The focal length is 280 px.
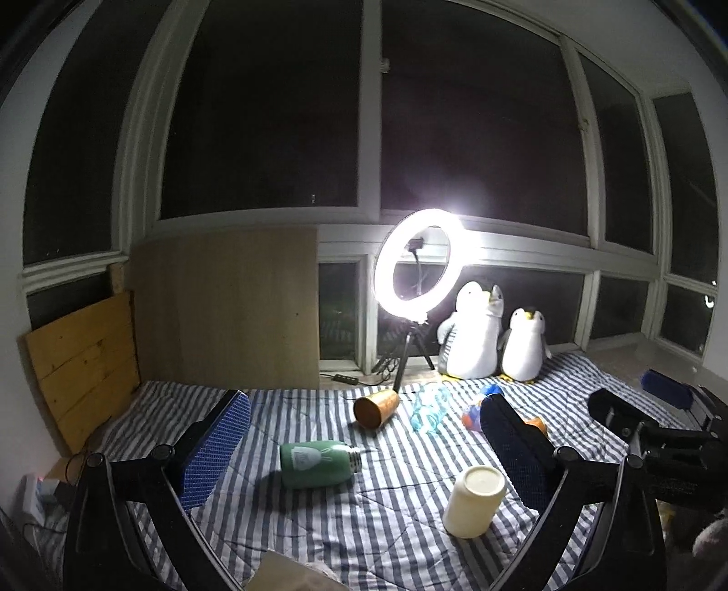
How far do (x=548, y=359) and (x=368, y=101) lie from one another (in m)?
0.951

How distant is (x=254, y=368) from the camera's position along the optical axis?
2.192ft

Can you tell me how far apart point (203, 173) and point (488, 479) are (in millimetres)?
934

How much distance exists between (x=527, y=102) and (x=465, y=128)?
347 millimetres

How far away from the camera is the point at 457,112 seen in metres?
0.686

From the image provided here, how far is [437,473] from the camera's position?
42.0 centimetres

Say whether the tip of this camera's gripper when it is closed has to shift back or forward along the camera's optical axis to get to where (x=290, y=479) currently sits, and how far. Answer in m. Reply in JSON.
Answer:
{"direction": "forward", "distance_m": 0.227}

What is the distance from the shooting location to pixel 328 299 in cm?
80.2

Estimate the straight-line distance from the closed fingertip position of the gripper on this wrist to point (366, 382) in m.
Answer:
0.656

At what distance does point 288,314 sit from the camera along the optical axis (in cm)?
67.2

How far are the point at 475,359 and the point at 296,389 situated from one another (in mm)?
487

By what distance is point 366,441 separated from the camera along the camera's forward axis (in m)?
0.509

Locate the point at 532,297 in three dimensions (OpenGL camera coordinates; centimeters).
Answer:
(59.5, 4.8, -87.1)

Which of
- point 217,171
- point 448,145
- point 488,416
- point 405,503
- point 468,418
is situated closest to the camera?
point 488,416

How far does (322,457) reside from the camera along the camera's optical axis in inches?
14.99

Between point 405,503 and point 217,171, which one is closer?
point 405,503

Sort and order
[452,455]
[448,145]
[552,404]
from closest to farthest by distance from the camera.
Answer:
[452,455], [552,404], [448,145]

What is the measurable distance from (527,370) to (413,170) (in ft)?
2.145

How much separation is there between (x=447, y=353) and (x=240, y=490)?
2.091 feet

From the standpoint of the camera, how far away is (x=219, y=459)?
8.4 centimetres

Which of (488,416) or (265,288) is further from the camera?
(265,288)

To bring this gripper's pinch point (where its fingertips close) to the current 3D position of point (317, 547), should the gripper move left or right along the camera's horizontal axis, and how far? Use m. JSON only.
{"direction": "left", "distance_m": 0.062}

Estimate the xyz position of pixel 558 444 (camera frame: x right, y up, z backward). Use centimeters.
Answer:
(40.6, -28.1, -43.3)

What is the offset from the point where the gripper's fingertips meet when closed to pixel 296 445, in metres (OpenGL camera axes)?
(-0.106, -0.176, -0.264)

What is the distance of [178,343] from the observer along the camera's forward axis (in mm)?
641

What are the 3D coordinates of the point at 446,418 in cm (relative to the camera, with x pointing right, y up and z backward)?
(18.3, -24.1, -57.5)
